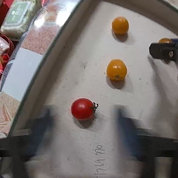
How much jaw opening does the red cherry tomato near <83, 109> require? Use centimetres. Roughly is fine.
The width across the red cherry tomato near <83, 109> works out to 2 centimetres.
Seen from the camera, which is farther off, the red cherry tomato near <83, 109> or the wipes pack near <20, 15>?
Of the red cherry tomato near <83, 109> and the wipes pack near <20, 15>, the more distant from the viewpoint is the wipes pack.
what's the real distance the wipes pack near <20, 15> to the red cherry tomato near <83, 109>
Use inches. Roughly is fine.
The red cherry tomato near <83, 109> lies at a distance from the wipes pack near <20, 15> of about 13 inches.
